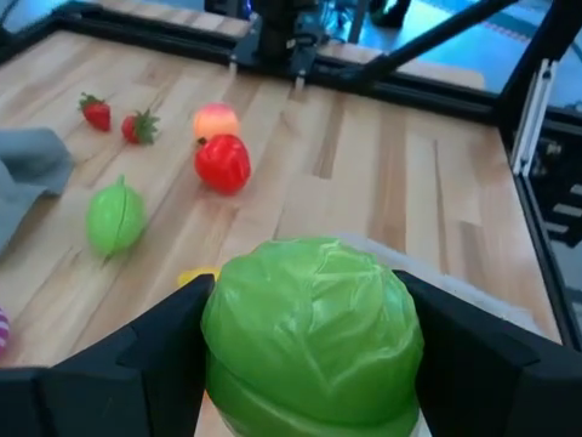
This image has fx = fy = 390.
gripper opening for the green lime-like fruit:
2 in
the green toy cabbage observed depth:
3 in
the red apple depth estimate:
16 in
